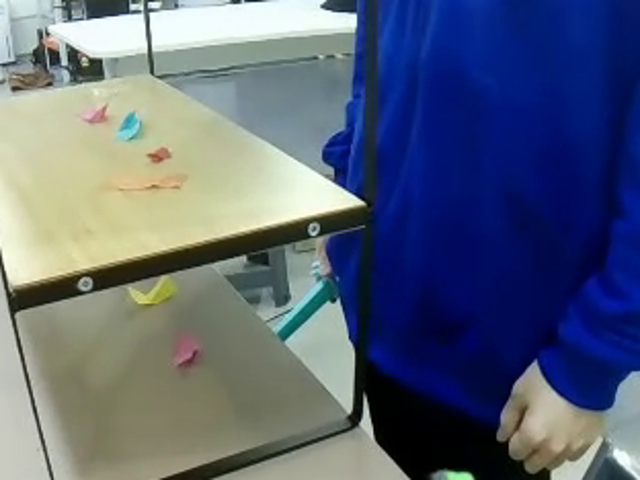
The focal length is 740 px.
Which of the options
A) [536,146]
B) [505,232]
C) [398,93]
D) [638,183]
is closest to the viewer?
[638,183]

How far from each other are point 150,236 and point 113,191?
0.239 ft

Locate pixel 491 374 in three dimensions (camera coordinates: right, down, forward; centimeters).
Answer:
(15.3, 11.5, 63.4)

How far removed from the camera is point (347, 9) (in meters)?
2.350

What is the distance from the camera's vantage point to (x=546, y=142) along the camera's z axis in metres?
0.510

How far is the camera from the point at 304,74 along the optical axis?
4.237 m

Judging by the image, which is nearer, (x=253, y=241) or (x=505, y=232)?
(x=253, y=241)

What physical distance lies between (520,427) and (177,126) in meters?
0.361

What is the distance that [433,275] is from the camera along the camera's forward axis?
24.52 inches

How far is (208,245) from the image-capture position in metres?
0.380

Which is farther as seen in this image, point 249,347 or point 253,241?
point 249,347

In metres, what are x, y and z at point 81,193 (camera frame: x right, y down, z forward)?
(-0.147, -0.030, 0.440)

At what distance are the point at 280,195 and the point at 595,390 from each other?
0.930 feet

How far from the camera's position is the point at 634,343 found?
498 millimetres

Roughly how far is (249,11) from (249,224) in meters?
2.155

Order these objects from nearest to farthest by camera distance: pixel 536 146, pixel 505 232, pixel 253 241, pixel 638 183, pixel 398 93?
pixel 253 241 < pixel 638 183 < pixel 536 146 < pixel 505 232 < pixel 398 93

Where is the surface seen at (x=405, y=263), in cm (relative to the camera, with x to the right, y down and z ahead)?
(7.4, 2.0, 64.0)

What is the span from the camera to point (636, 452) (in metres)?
1.068

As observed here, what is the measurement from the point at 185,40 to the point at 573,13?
5.242 feet

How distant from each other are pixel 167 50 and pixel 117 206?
1.528 m

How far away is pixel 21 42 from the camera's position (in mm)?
6001

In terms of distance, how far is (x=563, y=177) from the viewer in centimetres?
51.5

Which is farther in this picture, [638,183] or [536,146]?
[536,146]
